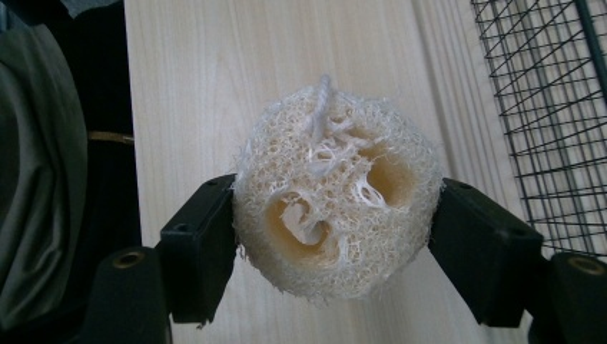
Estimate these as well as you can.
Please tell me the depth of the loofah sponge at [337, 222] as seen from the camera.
73 mm
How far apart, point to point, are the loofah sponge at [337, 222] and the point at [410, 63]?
170 mm
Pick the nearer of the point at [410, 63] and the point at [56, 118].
The point at [410, 63]
